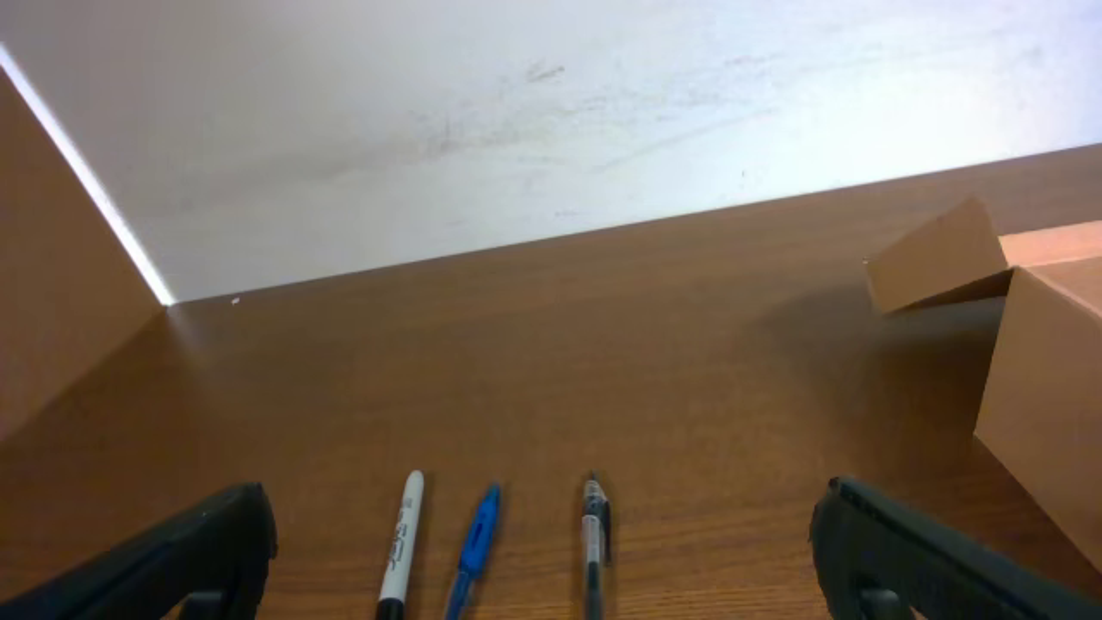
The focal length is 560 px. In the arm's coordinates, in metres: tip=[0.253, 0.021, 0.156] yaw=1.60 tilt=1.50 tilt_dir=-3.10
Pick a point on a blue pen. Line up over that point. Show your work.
Blue pen: at (479, 536)
Spot straight below the gripper: below the picture
Error right in the picture: about -0.068 m
Error up in the picture: about 0.124 m
Picture right, in the arm's axes = (cos(yaw), sin(yaw)) = (cos(1.60), sin(1.60)) = (-0.029, 1.000)
Picture up, in the arm's axes = (-sin(yaw), cos(yaw)) = (-1.000, -0.029)
Move = error right * picture right + error up * picture up = -0.068 * (-0.029, 1.000) + 0.124 * (-1.000, -0.029) = (-0.122, -0.072) m
Target = tip + move = (0.253, 0.021) + (-0.122, -0.072) = (0.131, -0.051) m
Length of the move = sqrt((-0.122)^2 + (-0.072)^2) = 0.142 m
Lined up to begin with (within 0.02 m)? 0.142 >= 0.02, so no
